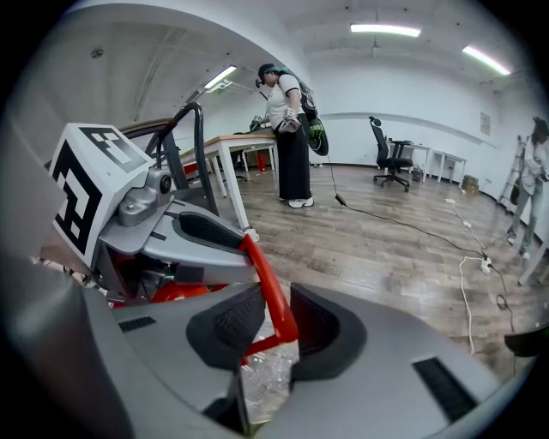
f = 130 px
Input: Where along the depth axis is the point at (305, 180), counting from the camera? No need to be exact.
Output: 1.3 m
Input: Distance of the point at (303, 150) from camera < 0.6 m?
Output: No
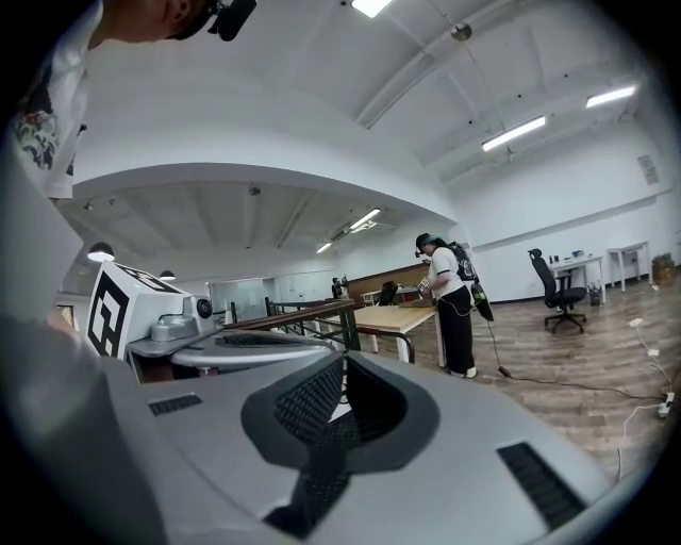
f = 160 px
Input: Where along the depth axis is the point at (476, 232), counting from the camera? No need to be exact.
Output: 3.2 m
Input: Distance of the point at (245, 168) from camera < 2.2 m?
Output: Yes
